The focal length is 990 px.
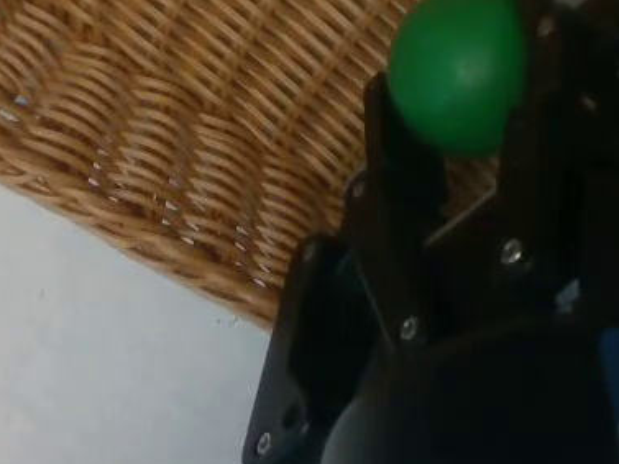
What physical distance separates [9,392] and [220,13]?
18.3 centimetres

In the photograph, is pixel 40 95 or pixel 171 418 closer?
pixel 40 95

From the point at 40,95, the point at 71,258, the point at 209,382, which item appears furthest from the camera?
the point at 209,382

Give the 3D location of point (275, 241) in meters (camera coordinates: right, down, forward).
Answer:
(-0.011, 0.003, 0.311)

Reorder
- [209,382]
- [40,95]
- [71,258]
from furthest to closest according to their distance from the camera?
[209,382], [71,258], [40,95]

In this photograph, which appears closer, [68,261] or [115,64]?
[115,64]

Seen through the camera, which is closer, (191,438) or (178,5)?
(178,5)

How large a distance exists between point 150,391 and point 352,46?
0.167 meters

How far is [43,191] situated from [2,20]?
2.20 inches

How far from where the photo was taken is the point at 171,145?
30.7cm

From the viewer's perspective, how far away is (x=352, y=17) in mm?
305

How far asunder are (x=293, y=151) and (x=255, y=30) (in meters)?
0.044

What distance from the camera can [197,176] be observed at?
306 mm

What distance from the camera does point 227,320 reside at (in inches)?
14.87

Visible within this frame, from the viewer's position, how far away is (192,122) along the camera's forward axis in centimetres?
31.6

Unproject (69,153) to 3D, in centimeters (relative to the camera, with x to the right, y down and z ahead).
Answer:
(-6.7, -2.2, 28.5)

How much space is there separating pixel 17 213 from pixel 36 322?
47 millimetres

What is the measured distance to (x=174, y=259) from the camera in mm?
289

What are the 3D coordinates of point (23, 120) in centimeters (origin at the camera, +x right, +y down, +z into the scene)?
(-8.0, -3.2, 28.4)

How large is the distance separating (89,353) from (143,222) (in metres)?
0.120

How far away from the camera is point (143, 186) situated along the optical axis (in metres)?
0.294

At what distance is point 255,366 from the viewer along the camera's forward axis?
1.270 feet

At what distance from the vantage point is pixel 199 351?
0.385 m
